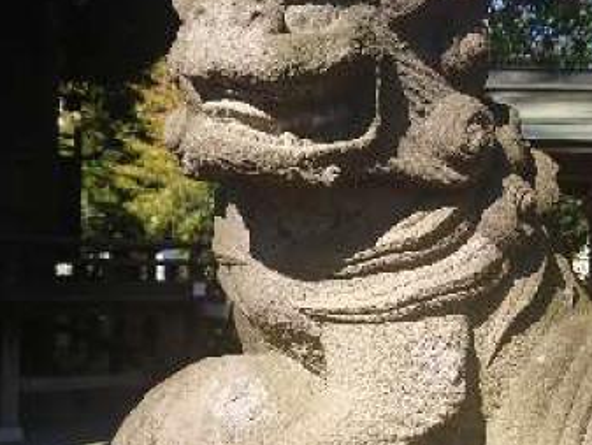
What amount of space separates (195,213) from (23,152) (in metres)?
7.99

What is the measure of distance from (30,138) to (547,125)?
653 centimetres

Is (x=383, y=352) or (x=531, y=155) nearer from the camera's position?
(x=383, y=352)

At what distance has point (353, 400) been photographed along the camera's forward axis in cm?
195

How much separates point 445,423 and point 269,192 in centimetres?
57

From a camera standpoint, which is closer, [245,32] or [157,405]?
[245,32]

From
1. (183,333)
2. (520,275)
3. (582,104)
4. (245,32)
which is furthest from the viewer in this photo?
(183,333)

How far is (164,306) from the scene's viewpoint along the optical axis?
9459 millimetres

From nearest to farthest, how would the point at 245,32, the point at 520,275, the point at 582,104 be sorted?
the point at 245,32 < the point at 520,275 < the point at 582,104

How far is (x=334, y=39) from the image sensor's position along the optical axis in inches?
73.1

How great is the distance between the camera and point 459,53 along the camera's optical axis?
2160 mm

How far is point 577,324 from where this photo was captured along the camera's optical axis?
7.39 ft

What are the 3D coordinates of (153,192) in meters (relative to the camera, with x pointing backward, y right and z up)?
(-17.68, -2.39, 0.50)

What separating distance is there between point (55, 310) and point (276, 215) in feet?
22.7

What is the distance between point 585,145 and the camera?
3.81 metres

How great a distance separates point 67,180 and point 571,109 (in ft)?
23.6

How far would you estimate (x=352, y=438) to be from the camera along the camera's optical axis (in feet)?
6.31

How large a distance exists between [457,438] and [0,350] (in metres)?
7.24

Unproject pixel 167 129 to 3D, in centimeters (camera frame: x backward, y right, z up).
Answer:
(-206, -25, 18)

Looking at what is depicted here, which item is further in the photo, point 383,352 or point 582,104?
point 582,104

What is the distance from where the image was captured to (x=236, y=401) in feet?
6.88

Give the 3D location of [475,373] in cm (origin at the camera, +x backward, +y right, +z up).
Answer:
(-206, 37, -31)

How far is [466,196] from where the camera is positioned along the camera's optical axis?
2.09 meters
